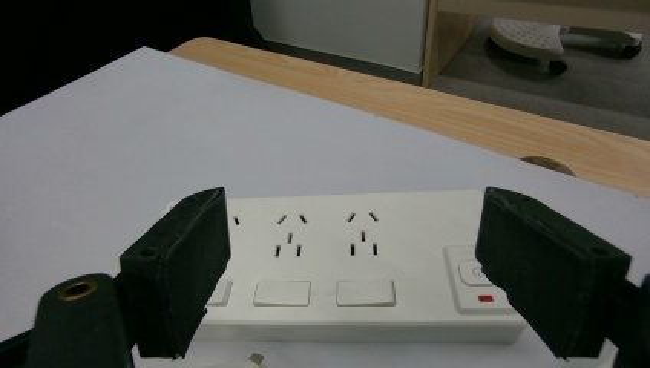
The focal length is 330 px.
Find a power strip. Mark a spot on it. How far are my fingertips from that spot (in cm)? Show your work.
Where the fingertips would meet: pixel (350, 203), depth ≈ 11.2 cm
Power strip: pixel (353, 270), depth ≈ 18.2 cm
Forward = object depth − fingertip depth = 18.2 − 11.2 = 7.0 cm
Right of the fingertips ≈ 0.7 cm
Down from the fingertips ≈ 4.1 cm
Straight-line distance = √(forward² + right² + down²) = √(7.0² + 0.7² + 4.1²) = 8.1 cm
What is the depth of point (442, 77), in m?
1.483
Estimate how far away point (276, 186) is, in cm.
26.8
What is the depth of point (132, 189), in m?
0.287
